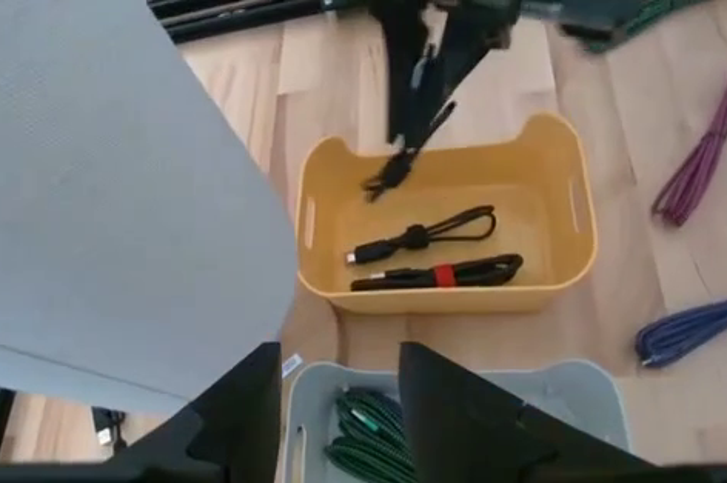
If the goal is to get the yellow bin at 525,176 nearer the photo's vertical midline, should I tap its left or right side?
=> right
Where, left or right, would the yellow bin at 525,176 be in a top-bottom flipped copy of the picture?
=> right
